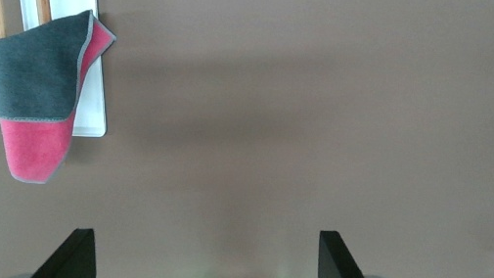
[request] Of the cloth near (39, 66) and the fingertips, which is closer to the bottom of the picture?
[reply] The fingertips are nearer the bottom of the picture than the cloth near (39, 66).
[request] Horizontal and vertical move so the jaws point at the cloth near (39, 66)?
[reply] Move the gripper 0.218 m to the left and 0.071 m up.
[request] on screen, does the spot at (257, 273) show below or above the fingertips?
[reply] In the shot, the spot at (257, 273) is below the fingertips.
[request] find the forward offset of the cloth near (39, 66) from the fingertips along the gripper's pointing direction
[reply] 0.286 m or so.
